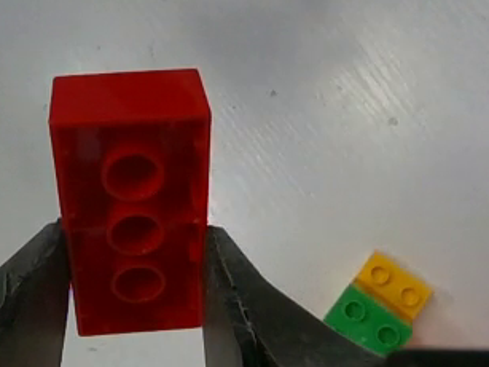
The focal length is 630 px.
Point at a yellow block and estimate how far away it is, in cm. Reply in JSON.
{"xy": [379, 278], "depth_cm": 29.5}
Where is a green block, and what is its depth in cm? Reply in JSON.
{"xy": [355, 316], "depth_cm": 26.1}
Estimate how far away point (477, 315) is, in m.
0.295
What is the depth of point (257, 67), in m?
0.345
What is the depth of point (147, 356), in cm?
35.2
